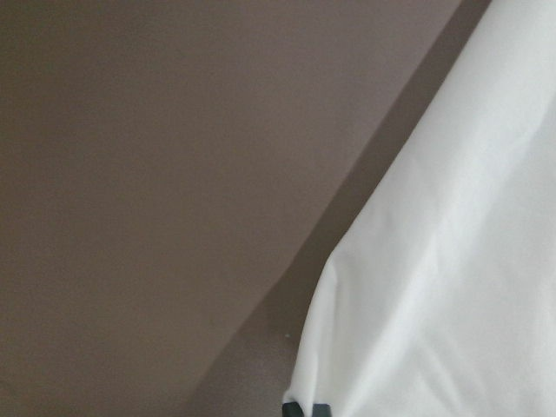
viewer distance to the surface at (x=57, y=31) ... 177 millimetres
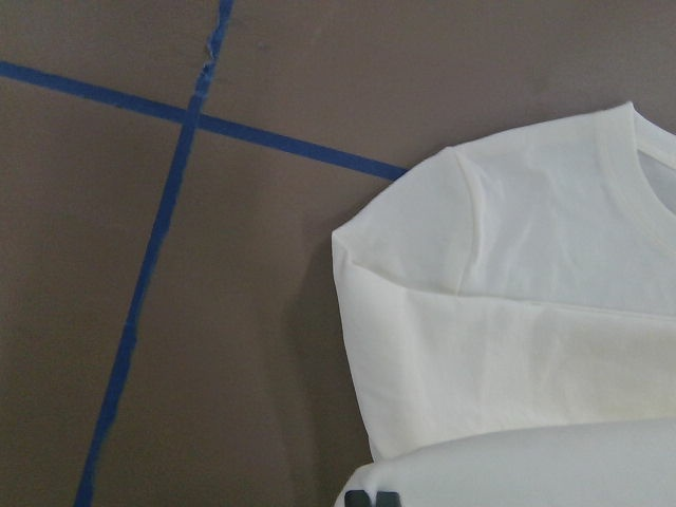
viewer distance to the surface at (x=252, y=143) ... 324 millimetres
